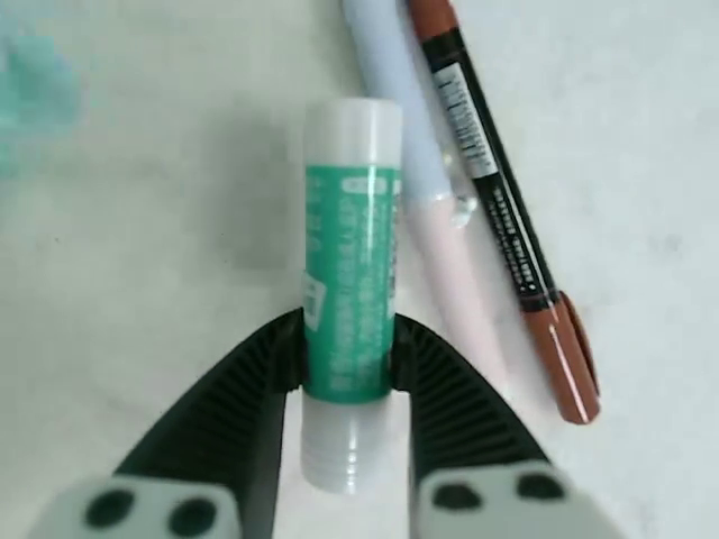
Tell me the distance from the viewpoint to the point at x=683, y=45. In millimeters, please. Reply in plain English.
The depth of the point at x=683, y=45 is 172 mm.
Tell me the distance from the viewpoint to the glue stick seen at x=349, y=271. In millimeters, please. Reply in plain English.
The depth of the glue stick seen at x=349, y=271 is 122 mm.
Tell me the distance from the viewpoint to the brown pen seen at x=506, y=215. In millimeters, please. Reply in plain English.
The depth of the brown pen seen at x=506, y=215 is 165 mm.
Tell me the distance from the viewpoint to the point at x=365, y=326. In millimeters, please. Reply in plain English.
The depth of the point at x=365, y=326 is 124 mm.
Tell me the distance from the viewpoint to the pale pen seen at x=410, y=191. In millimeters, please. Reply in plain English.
The depth of the pale pen seen at x=410, y=191 is 161 mm.
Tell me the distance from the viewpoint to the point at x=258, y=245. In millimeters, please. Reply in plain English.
The depth of the point at x=258, y=245 is 164 mm.
